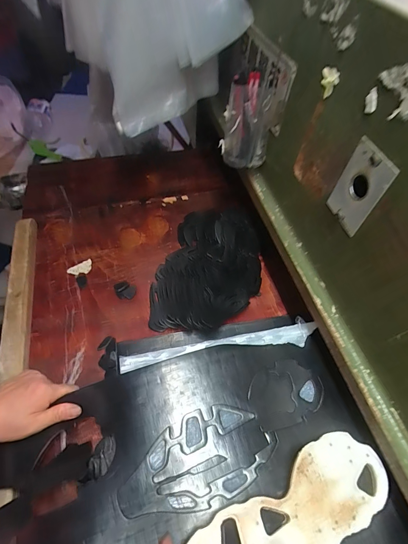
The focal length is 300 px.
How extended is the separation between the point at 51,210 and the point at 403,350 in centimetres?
63.5

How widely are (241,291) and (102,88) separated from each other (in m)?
0.590

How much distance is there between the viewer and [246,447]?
351mm

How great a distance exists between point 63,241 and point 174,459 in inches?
16.89

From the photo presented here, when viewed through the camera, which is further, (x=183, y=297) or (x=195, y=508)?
(x=183, y=297)

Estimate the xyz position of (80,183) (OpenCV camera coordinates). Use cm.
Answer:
(-27.8, -19.8, 66.7)

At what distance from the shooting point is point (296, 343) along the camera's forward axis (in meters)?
0.433

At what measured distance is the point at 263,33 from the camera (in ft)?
1.513

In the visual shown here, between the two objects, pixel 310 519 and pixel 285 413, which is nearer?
pixel 310 519

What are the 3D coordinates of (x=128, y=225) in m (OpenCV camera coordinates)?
(-0.155, -0.095, 0.608)

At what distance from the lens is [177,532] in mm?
303

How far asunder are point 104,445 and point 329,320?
336 millimetres

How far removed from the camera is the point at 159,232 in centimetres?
60.3

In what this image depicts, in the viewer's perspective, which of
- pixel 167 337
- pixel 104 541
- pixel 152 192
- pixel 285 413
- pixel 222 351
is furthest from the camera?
pixel 152 192

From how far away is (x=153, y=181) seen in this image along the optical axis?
706mm

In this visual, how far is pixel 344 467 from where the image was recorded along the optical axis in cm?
32.5

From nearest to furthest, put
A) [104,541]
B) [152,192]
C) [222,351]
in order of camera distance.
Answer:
1. [104,541]
2. [222,351]
3. [152,192]

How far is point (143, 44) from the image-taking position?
484 millimetres

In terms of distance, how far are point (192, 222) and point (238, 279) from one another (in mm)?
177

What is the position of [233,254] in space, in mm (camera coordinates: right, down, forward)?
(54, -33, 553)

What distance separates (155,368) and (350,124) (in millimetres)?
373

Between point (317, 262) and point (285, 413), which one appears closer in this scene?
point (285, 413)

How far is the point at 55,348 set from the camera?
17.36 inches
